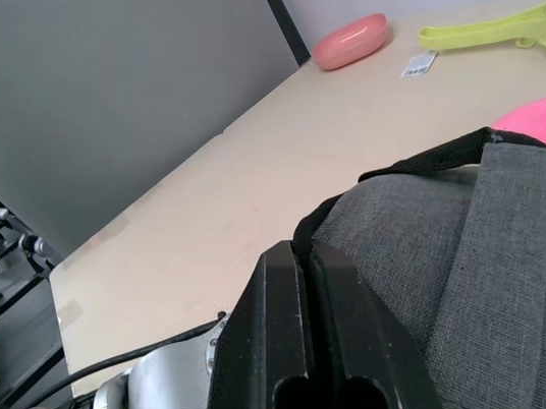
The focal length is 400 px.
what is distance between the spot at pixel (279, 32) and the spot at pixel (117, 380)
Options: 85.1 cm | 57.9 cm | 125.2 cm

85.1 cm

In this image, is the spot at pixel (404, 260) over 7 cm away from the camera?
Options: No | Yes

Yes

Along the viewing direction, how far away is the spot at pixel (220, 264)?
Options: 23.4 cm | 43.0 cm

43.0 cm

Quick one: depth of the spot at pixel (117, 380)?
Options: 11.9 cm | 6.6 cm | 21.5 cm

21.5 cm

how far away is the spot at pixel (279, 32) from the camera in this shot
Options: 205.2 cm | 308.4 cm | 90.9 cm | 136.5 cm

90.9 cm

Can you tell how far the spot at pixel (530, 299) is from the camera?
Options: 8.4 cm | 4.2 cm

8.4 cm

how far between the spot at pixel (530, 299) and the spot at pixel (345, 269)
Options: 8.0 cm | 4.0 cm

4.0 cm

